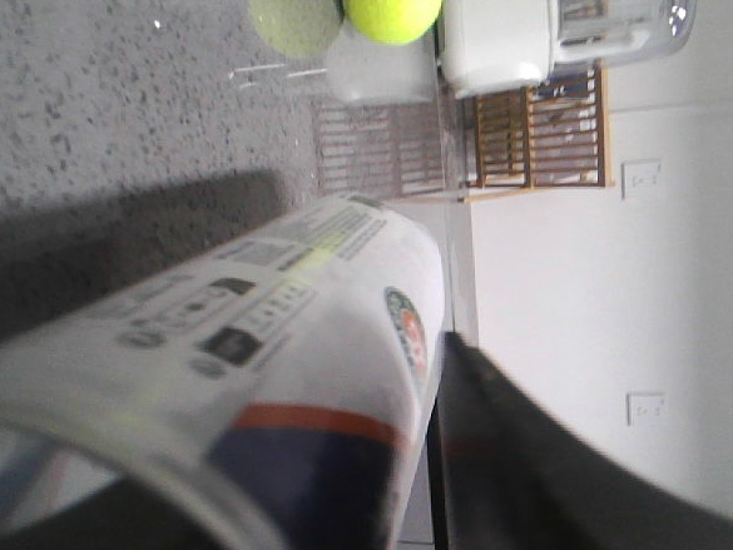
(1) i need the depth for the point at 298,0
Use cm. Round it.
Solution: 28cm
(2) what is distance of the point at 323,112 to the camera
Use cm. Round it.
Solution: 31cm
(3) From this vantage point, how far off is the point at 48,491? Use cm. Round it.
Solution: 12cm
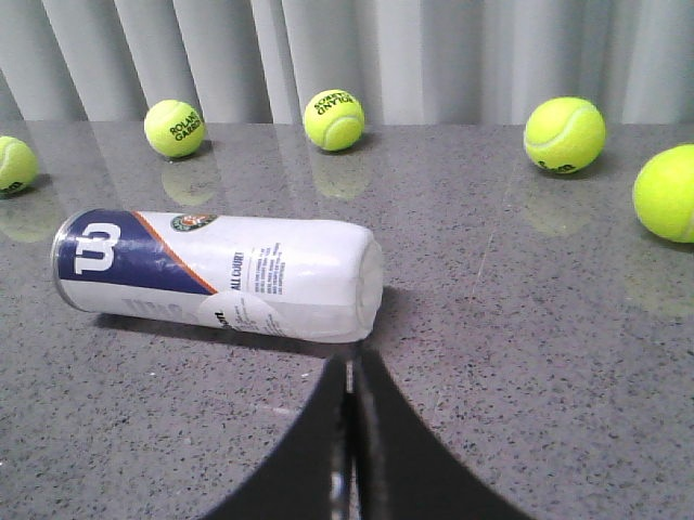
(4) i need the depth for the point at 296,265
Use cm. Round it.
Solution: 31cm
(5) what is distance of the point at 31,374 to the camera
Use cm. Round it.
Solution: 35cm
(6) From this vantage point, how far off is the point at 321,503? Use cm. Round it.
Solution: 6cm
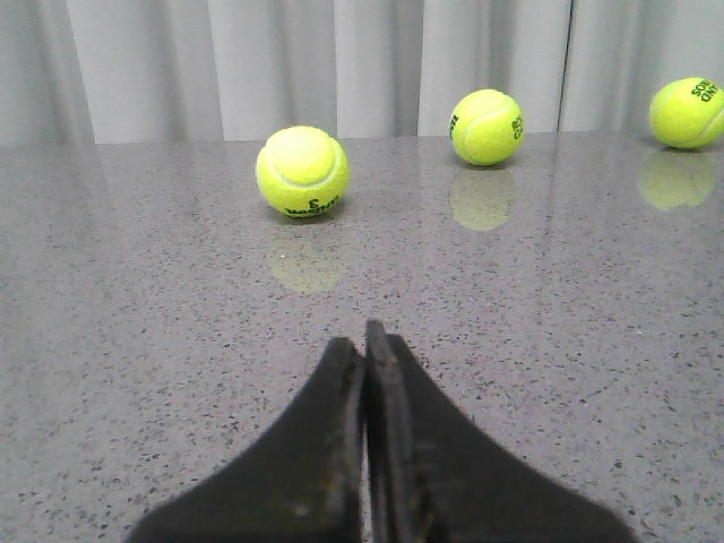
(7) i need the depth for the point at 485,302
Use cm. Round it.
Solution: 30cm
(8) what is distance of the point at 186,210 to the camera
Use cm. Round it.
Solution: 47cm
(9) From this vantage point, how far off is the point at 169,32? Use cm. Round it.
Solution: 64cm
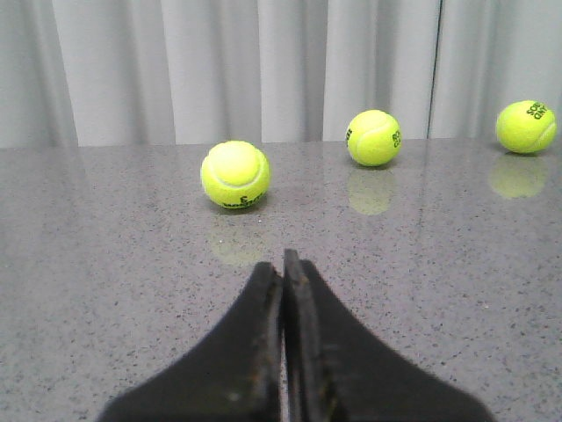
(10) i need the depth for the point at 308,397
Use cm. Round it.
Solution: 8cm
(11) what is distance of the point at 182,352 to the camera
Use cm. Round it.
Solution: 26cm
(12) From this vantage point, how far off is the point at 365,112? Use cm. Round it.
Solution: 54cm
